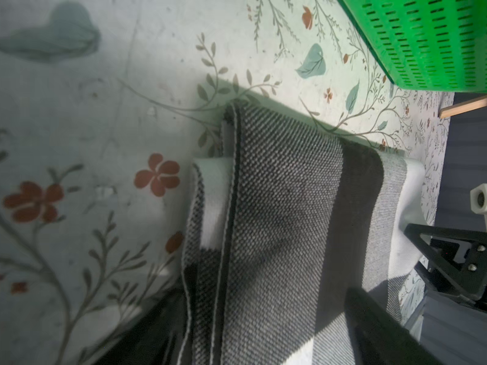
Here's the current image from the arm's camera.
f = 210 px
Prompt: how much to move the arm left or right and up or down so it lines up with the basket seen at 469,46
Use cm. Round it. Format: JSON Count right and down as positive.
Response: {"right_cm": 14, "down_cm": -10}

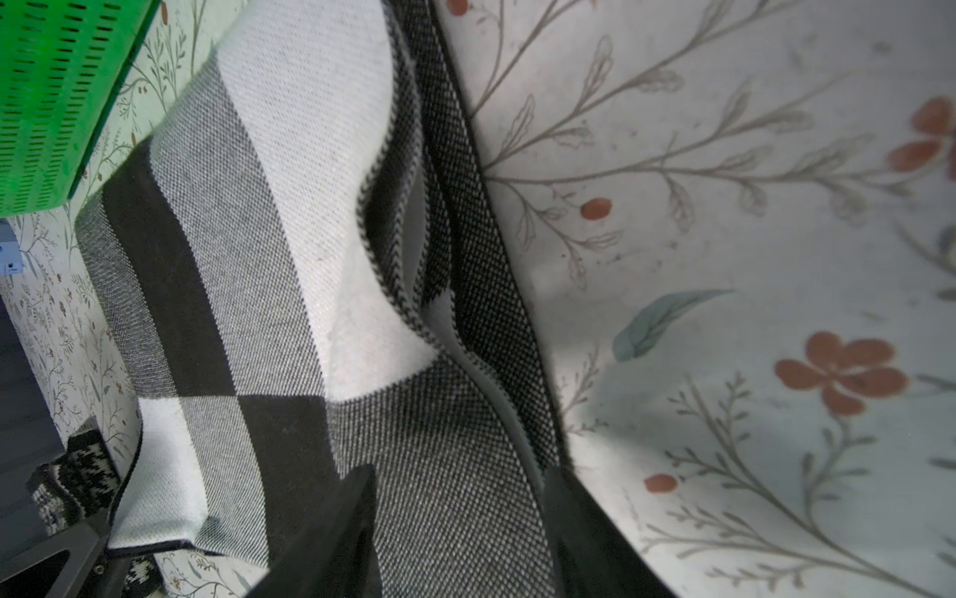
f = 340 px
Prompt: how much to move the arm left or right and up or down so it lines up with the basket seen at 71,42
Use cm. Round it. Format: JSON Use signs: + is right and down.
Response: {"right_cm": -20, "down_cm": -12}

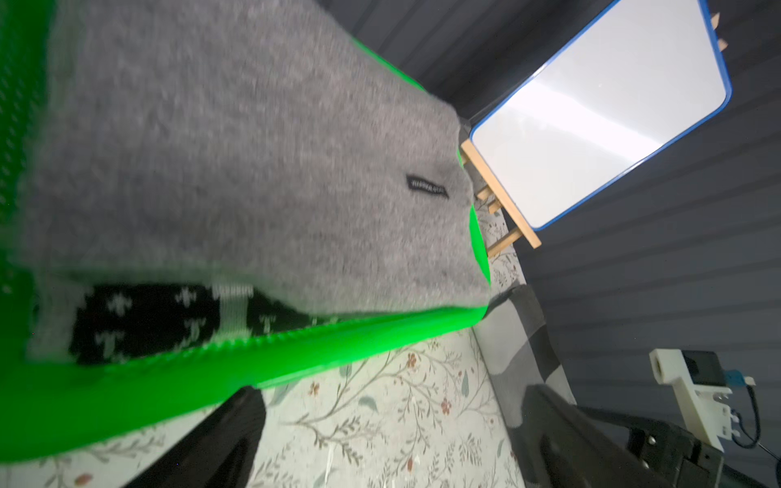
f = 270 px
Prompt: how much to move the arm left or right and up or down so it lines up with the small black label seen at 419,184
Use cm. Round it. Format: JSON Use signs: + is right and down.
Response: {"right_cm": 3, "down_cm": -2}

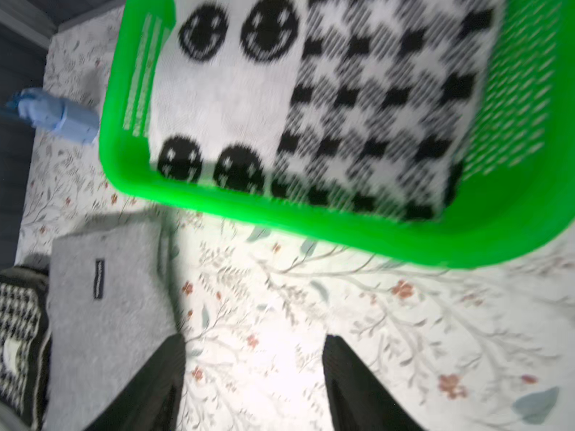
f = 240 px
Prompt: how much to move the arm left or right and up or down so it lines up with the basket seen at 535,156
Use cm. Round it. Format: JSON Positive means right and down.
Response: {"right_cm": 15, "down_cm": -5}

